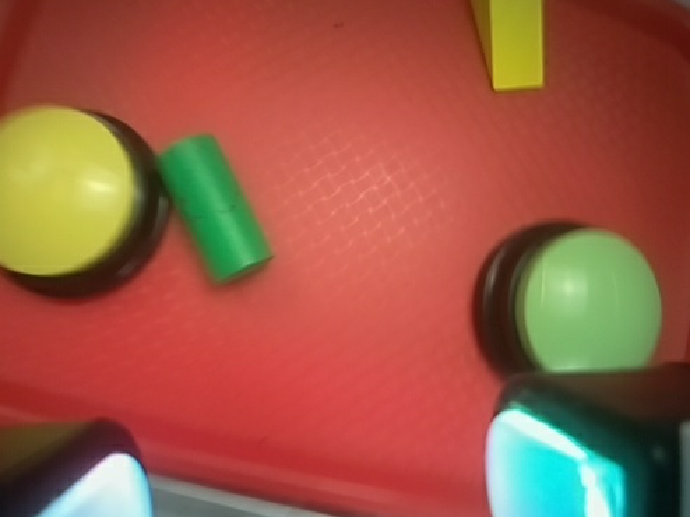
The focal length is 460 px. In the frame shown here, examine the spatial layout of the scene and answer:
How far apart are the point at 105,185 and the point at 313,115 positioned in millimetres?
112

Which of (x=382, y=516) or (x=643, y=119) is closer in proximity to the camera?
(x=382, y=516)

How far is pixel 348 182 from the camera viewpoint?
25.0 centimetres

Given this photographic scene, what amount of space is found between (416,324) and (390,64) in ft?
0.478

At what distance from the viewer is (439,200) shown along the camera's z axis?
256 mm

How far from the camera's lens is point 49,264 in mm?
194

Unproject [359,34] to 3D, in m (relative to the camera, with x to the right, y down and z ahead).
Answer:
(0.008, -0.127, 0.263)

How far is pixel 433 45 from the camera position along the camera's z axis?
269 millimetres

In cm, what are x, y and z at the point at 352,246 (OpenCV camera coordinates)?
(0.4, -0.6, 24.5)

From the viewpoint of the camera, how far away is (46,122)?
20.0cm

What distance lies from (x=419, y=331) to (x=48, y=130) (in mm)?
204

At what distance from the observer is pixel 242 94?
24.8cm

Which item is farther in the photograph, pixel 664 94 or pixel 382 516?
pixel 664 94

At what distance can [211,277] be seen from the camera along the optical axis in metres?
0.232

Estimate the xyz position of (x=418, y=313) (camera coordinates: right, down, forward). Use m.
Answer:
(0.039, 0.029, 0.246)

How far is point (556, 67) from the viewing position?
27.8 centimetres

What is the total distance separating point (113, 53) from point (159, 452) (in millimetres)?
209

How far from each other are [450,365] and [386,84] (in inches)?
6.23

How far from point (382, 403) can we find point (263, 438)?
2.48 inches

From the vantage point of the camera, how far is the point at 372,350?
0.239 metres
